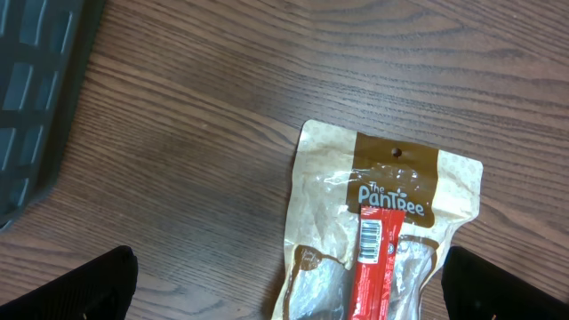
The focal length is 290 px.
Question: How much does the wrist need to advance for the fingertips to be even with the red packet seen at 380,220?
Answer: About 10.1 centimetres

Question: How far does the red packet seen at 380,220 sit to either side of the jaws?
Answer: 7.1 centimetres to the right

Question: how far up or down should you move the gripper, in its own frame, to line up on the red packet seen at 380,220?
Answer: 6.2 centimetres down

